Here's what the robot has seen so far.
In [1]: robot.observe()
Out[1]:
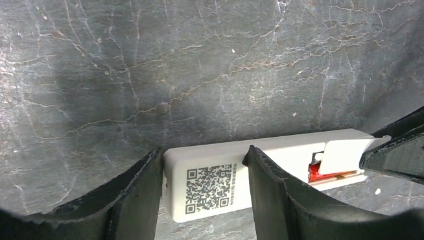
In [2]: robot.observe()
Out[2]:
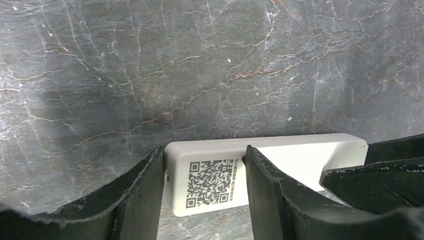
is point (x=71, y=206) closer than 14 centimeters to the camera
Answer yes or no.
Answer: yes
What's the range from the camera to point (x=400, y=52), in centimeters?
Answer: 23.9 centimeters
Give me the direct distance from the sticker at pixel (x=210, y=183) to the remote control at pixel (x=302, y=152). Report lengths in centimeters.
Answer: 6.5 centimeters
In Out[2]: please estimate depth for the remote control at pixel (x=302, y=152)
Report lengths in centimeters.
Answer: 17.4 centimeters
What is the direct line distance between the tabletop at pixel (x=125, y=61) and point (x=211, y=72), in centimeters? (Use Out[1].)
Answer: 4.6 centimeters
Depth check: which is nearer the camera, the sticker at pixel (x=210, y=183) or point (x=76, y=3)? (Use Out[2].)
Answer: point (x=76, y=3)
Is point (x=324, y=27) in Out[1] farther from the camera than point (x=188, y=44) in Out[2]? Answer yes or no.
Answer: yes
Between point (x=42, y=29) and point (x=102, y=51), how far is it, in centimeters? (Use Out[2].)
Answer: 2.5 centimeters
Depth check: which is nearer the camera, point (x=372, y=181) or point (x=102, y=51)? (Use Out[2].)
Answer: point (x=102, y=51)
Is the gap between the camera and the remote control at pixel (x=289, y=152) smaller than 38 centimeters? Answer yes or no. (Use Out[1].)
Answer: yes
